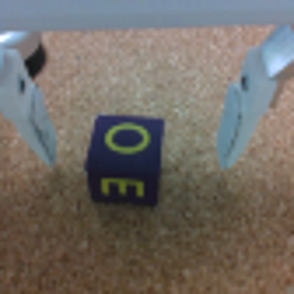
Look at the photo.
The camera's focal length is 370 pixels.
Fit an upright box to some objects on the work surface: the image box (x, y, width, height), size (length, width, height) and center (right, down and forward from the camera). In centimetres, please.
purple letter cube: [84, 116, 80, 90]; [3.6, 3.4, 3.5]; [-1.0, 0.9, 19.5] cm

